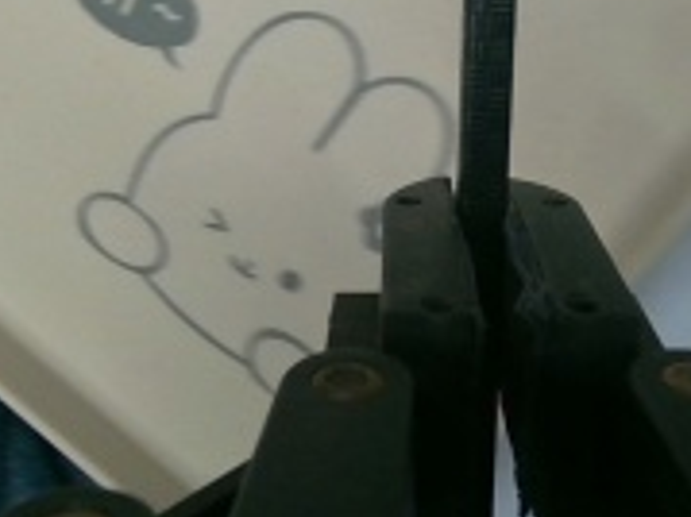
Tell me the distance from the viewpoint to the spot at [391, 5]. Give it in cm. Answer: 15.9 centimetres.
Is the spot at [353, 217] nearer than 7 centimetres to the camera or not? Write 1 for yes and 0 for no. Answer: 0
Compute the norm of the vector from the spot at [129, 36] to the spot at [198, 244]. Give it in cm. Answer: 4.6 centimetres.
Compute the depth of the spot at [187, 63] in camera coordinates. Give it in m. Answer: 0.173 metres.
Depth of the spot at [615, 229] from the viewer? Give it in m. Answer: 0.155 metres.
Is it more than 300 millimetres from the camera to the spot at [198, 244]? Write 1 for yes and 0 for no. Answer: 0
